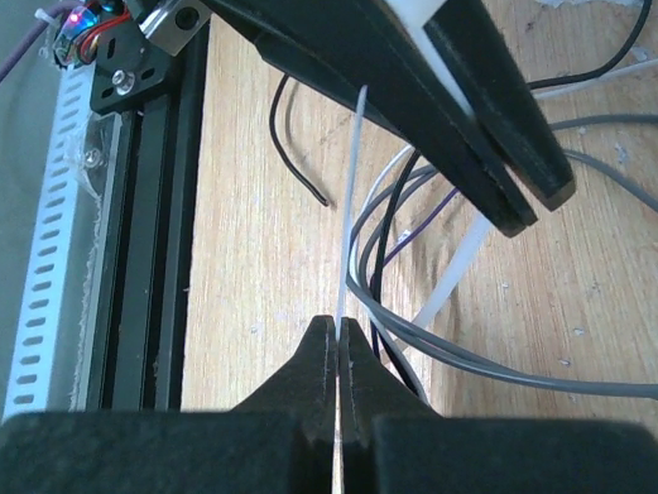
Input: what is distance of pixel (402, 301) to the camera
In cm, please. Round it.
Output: 19 centimeters
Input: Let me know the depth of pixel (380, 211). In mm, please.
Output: 207 millimeters
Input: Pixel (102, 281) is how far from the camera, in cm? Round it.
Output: 28 centimeters
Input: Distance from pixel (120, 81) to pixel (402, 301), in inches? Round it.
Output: 9 inches
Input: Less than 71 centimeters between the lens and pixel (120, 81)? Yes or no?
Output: Yes
